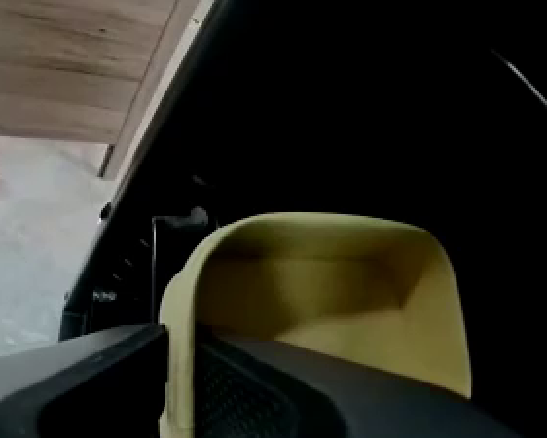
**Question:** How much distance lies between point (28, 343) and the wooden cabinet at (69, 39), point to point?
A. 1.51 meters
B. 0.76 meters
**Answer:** B. 0.76 meters

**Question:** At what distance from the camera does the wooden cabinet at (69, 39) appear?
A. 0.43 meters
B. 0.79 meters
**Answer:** A. 0.43 meters

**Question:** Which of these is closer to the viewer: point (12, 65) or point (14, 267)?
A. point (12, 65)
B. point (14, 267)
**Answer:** A. point (12, 65)

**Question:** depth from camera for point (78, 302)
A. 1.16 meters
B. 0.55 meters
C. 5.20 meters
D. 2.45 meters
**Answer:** B. 0.55 meters

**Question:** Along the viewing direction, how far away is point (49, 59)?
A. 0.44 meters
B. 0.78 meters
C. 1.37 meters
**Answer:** A. 0.44 meters

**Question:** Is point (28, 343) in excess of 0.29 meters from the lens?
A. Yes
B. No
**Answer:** A. Yes

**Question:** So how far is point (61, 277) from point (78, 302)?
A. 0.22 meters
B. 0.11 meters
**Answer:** A. 0.22 meters

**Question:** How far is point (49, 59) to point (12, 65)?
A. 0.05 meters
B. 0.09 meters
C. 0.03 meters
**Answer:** B. 0.09 meters

